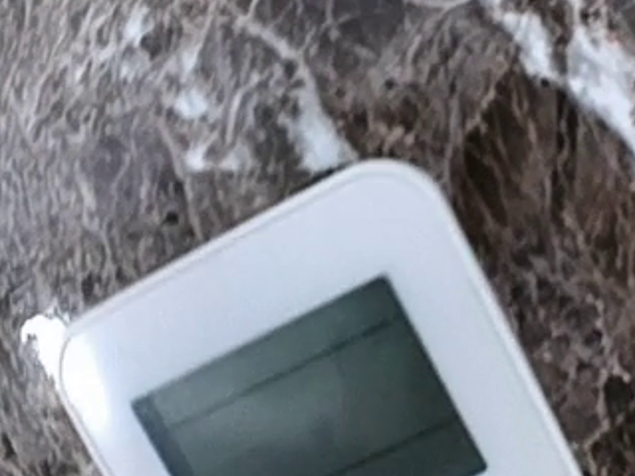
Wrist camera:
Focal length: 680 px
Question: Who's closer to the camera, the surface at (10,231) or the surface at (254,246)?
Answer: surface at (254,246)

Question: Determine the distance from the surface at (32,98) to the surface at (254,246). Answer in millimetres.
Answer: 48

Question: Need depth of the surface at (32,98) from the camera. Answer in millimetres.
Answer: 100

Question: What's the range from the camera to the surface at (260,417) in millimetres?
Answer: 82

Question: Estimate how far from the lens the surface at (407,129) is. Answer in millimetres.
Answer: 91

Question: Does the surface at (189,240) fall at a range of less than 40 mm from the camera? Yes or no?
Answer: no

Question: Can you tell how far the surface at (457,2) is from the camera in millimetres?
Answer: 89

